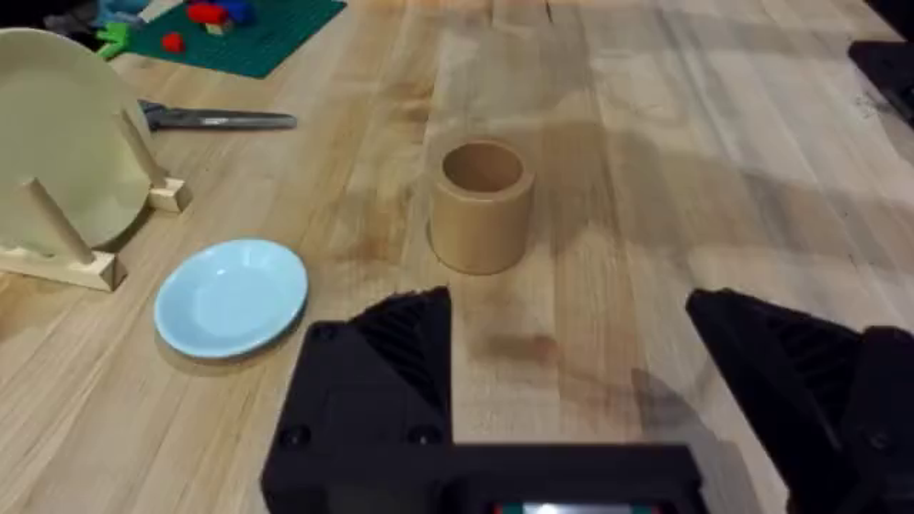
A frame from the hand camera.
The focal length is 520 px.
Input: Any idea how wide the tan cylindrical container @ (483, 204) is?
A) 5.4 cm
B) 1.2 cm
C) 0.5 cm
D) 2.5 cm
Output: A
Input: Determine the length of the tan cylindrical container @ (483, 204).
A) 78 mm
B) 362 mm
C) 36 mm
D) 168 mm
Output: A
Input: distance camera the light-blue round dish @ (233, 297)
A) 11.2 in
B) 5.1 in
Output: A
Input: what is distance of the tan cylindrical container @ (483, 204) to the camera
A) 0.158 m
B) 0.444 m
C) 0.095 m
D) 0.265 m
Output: D
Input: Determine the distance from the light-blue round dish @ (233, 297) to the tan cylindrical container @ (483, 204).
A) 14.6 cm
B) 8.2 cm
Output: A
